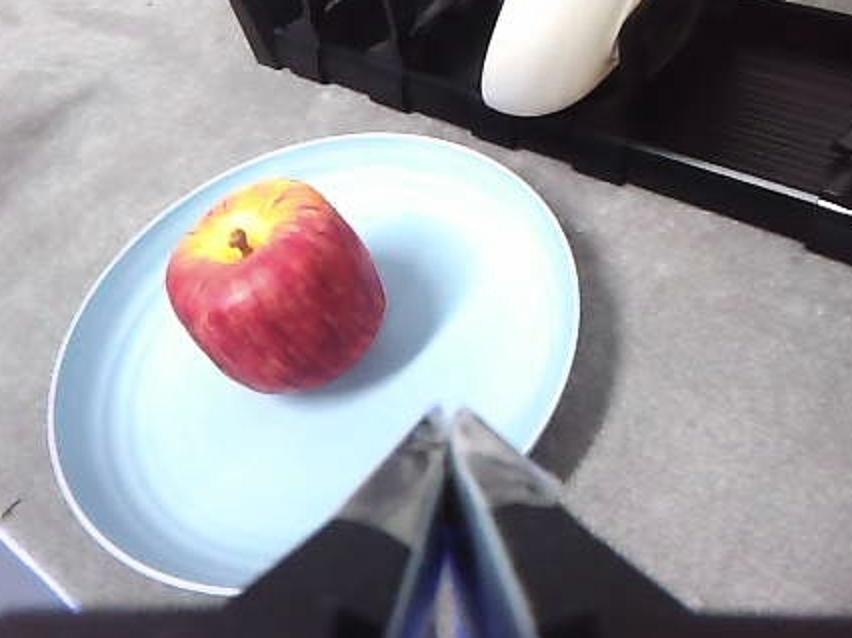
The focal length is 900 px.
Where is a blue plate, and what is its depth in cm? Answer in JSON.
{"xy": [455, 267], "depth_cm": 36.0}
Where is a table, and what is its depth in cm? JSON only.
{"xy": [755, 407], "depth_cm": 30.4}
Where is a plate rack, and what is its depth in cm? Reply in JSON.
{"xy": [735, 107], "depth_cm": 38.9}
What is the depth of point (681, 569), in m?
0.275
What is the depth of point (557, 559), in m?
0.088
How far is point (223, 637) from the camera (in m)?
0.056
